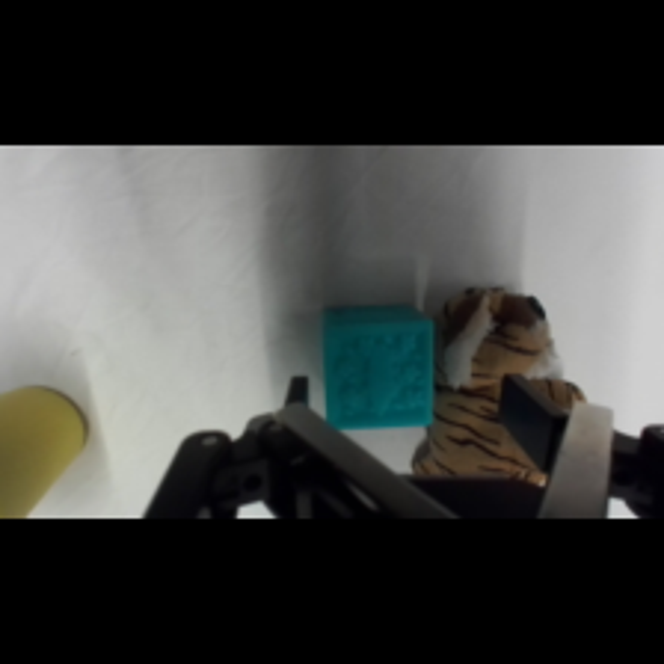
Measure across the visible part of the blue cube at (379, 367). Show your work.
Actual size ≈ 5.2 cm
Opposite edges: (327, 367), (431, 367)
Size in the image = 431 − 327 = 104 px
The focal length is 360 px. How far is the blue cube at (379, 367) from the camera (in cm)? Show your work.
Depth = focal length × actual size / size in the image = 360 × 5.2 / 104 = 18.0 cm
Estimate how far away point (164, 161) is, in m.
0.199
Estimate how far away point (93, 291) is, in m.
0.212
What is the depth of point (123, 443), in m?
0.232
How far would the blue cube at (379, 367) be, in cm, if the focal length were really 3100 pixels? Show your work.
Depth = focal length × actual size / size in the image = 3100 × 5.2 / 104 = 155.0 cm
